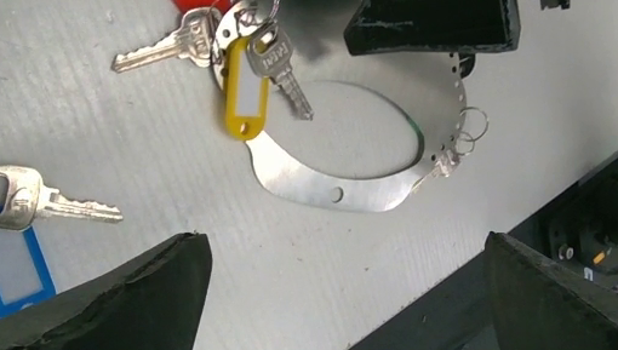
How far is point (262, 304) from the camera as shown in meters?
0.285

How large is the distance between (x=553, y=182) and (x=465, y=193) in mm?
105

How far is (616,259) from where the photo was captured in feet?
1.566

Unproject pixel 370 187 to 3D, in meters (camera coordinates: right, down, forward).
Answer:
(0.037, 0.007, 0.314)

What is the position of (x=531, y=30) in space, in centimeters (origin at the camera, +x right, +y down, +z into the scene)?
(16.5, -10.7, 37.8)

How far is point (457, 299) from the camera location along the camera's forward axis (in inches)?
14.50

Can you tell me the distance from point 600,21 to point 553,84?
83 millimetres

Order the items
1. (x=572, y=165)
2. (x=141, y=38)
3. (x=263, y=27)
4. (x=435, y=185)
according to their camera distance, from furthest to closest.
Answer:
(x=572, y=165) → (x=435, y=185) → (x=263, y=27) → (x=141, y=38)

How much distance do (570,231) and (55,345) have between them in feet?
1.424

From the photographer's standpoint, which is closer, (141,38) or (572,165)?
(141,38)

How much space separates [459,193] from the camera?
35.7 centimetres

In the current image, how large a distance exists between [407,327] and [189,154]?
187 millimetres

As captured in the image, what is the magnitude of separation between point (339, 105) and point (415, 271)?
12.4cm

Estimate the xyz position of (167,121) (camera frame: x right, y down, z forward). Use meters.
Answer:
(-0.065, -0.025, 0.249)

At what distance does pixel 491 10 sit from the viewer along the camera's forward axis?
7.59 inches

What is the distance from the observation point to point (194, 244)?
0.460 feet

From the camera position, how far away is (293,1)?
27.4 centimetres

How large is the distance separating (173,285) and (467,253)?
0.935 ft

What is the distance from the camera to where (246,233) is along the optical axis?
0.276 meters

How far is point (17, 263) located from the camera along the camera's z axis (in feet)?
0.726

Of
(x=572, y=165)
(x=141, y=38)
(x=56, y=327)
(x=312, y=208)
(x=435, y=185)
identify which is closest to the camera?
(x=56, y=327)

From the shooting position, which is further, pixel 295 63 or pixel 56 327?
pixel 295 63

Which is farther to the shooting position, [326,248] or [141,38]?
[326,248]
